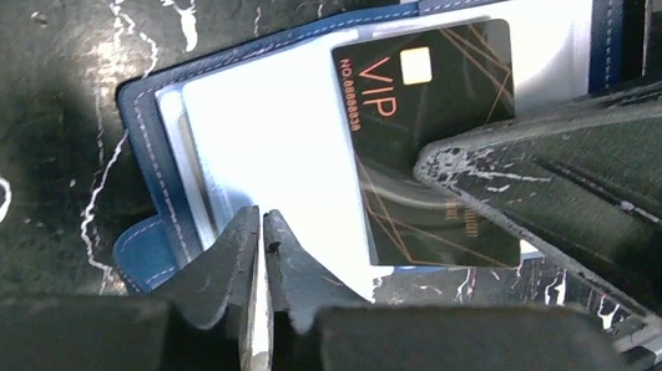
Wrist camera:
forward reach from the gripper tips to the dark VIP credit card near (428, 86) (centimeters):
3
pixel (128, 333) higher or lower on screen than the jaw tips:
lower
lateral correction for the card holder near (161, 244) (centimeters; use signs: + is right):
-3
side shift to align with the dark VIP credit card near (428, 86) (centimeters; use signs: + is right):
5
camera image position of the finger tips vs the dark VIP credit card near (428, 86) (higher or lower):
lower
